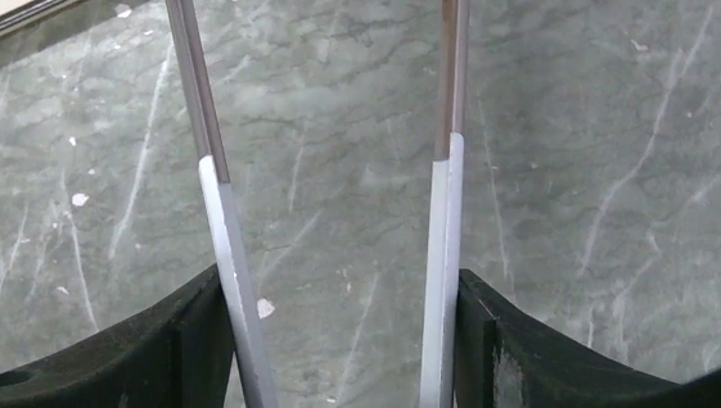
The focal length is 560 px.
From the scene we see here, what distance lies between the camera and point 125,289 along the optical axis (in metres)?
0.28

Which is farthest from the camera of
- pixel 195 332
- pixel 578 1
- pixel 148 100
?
pixel 148 100

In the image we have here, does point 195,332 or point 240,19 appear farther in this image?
point 240,19

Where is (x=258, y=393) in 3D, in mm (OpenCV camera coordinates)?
(-23, 42, 124)

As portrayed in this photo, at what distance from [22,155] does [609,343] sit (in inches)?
11.78

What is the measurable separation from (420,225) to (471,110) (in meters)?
0.06

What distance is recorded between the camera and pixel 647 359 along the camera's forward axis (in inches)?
10.02

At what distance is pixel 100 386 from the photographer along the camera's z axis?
0.236 feet

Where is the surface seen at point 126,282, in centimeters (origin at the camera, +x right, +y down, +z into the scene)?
(-11.6, 3.9, 27.7)

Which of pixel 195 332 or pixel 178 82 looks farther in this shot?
pixel 178 82

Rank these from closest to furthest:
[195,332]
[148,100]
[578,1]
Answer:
1. [195,332]
2. [578,1]
3. [148,100]

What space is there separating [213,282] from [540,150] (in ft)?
0.58

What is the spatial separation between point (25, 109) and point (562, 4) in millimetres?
263

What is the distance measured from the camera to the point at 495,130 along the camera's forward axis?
25.7 centimetres

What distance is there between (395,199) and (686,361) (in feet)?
0.51

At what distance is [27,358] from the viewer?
0.28 meters

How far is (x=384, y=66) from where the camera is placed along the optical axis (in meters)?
0.26

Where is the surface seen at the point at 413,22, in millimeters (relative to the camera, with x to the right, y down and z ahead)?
(25, -84, 259)

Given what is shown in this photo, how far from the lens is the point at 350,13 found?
0.26 meters

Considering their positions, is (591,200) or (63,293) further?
(63,293)

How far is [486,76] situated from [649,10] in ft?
0.26

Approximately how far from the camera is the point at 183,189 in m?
0.27

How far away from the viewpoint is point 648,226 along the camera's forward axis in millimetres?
252
